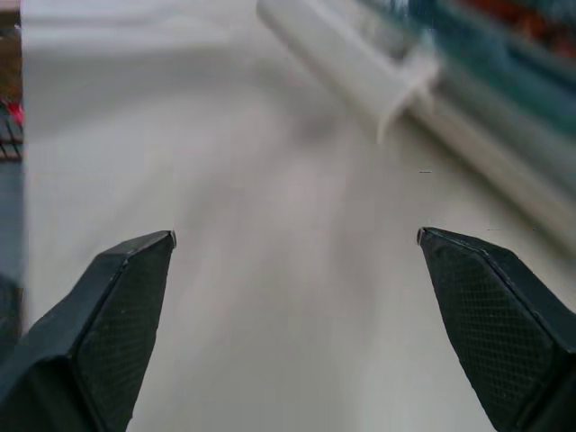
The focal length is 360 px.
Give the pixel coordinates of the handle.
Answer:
(360, 76)

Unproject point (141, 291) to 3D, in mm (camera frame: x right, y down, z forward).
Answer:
(-31, 17, 78)

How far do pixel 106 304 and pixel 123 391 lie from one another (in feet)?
0.063

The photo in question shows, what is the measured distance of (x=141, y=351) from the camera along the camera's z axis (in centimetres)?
7.7

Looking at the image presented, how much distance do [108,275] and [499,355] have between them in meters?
0.076

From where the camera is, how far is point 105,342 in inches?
2.45

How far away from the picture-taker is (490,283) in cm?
7.0

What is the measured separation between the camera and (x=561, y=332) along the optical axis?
0.057 m

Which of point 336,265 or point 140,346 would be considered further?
point 336,265

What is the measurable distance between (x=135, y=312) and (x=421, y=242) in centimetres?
7.8

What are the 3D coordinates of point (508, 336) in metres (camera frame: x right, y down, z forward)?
(0.041, 0.022, 0.065)

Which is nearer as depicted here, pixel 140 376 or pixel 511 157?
pixel 140 376

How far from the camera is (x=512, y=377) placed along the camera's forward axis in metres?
0.063

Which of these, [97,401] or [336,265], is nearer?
[97,401]

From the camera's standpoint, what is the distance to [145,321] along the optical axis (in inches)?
3.12

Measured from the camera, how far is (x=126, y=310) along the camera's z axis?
7.0 cm

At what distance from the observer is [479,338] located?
0.073 m
